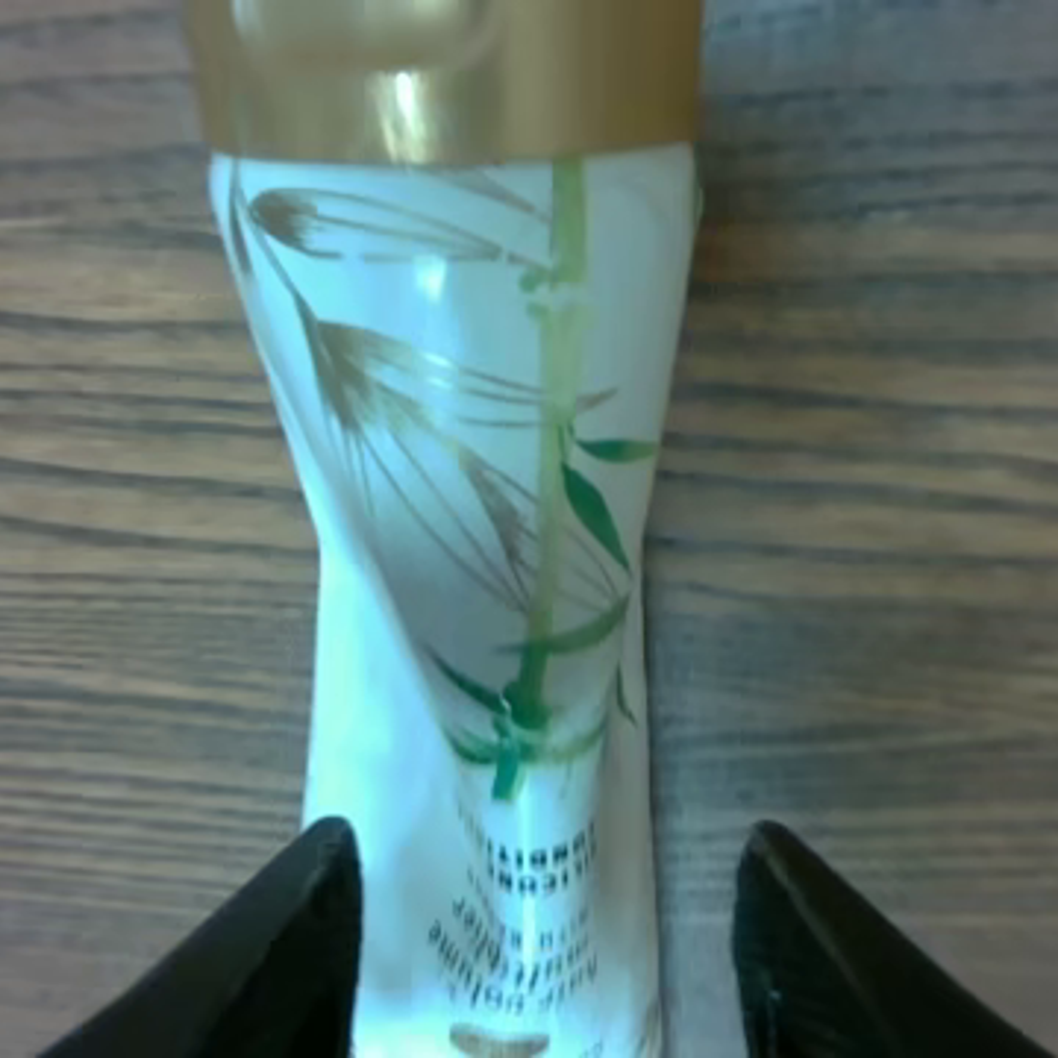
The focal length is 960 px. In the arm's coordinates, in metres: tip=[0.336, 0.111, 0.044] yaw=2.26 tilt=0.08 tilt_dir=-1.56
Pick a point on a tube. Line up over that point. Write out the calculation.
Tube: pixel (451, 180)
Going straight down, the gripper lands at: (543, 862)
Offset right in the picture ≈ -0.008 m
Offset up in the picture ≈ 0.065 m
Picture right, in the arm's axes = (cos(yaw), sin(yaw)) = (cos(2.26), sin(2.26)) = (-0.636, 0.772)
Picture up, in the arm's axes = (-sin(yaw), cos(yaw)) = (-0.772, -0.636)
Move = offset right × picture right + offset up × picture up = -0.008 × (-0.636, 0.772) + 0.065 × (-0.772, -0.636) = (-0.045, -0.048) m
New position = tip + move = (0.336, 0.111) + (-0.045, -0.048) = (0.291, 0.063) m
Length of the move = √((-0.045)² + (-0.048)²) = 0.066 m
Lined up before the move (within 0.02 m)? 0.066 ≥ 0.02, so no
